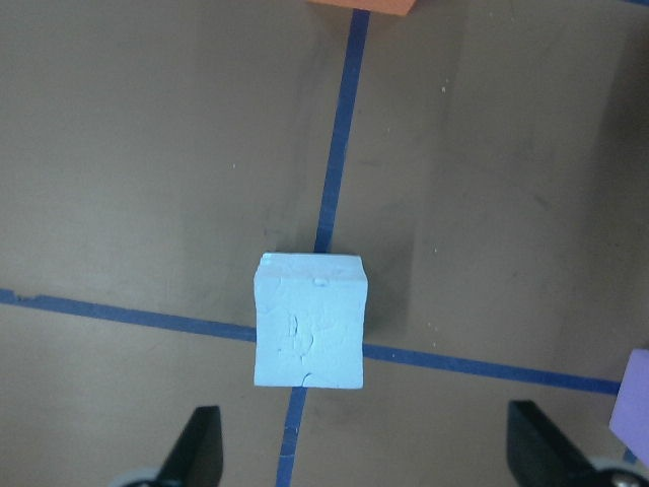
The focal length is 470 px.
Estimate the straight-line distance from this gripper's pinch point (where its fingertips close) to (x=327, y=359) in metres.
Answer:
0.090

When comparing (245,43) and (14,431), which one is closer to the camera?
(245,43)

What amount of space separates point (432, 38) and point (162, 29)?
0.155 m

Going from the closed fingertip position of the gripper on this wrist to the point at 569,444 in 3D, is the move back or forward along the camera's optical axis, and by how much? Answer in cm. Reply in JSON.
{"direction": "back", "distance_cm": 4.3}

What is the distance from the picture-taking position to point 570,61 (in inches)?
10.85

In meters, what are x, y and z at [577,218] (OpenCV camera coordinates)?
(0.157, -0.016, 0.294)

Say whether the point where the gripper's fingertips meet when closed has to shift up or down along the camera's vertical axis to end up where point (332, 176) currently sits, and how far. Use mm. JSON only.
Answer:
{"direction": "up", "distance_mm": 99}

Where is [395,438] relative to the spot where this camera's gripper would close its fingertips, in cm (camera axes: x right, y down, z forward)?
(3.6, 7.6, 16.3)

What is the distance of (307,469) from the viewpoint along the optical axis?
327 millimetres

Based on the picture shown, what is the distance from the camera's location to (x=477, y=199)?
291 mm

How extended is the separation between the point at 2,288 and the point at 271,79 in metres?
0.215

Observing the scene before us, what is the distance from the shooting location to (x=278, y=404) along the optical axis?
31.7 cm

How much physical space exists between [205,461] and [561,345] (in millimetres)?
263

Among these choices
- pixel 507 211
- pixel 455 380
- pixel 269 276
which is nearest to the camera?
pixel 269 276

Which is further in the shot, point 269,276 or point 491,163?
point 491,163

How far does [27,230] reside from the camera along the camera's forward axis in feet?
0.958

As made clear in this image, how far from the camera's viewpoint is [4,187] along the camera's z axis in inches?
11.28

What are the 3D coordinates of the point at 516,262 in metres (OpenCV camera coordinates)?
(0.121, 0.012, 0.299)

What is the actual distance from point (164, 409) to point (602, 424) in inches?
11.77

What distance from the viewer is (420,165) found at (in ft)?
0.941

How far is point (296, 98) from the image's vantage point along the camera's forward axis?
27.8 cm

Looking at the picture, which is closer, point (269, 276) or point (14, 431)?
point (269, 276)

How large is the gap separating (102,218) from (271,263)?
0.367 ft

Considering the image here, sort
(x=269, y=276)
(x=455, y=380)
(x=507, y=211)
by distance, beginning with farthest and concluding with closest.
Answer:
(x=455, y=380) > (x=507, y=211) > (x=269, y=276)

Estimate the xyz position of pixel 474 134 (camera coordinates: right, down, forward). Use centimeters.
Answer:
(8.9, -6.6, 28.3)

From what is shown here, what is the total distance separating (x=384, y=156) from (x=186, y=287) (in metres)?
0.149

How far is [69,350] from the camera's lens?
30.8cm
